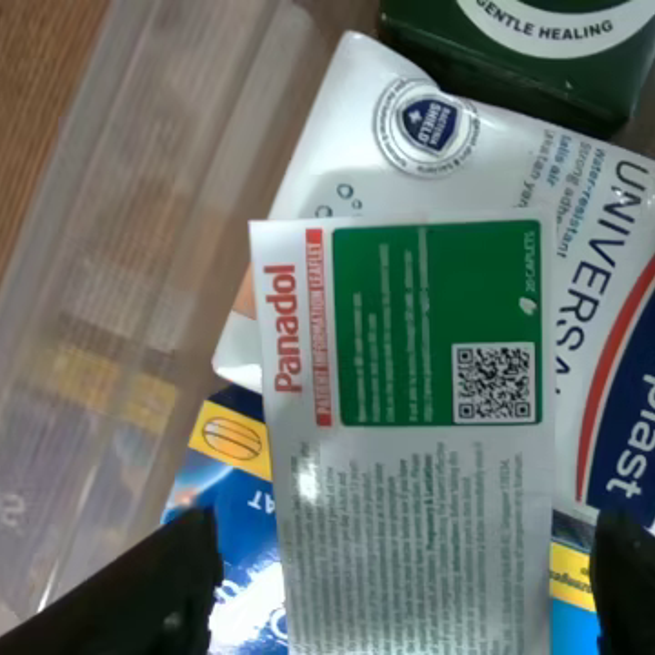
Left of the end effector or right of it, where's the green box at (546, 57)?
That's right.
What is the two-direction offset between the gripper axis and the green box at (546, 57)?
Shift 3.2 cm right and 6.9 cm up.
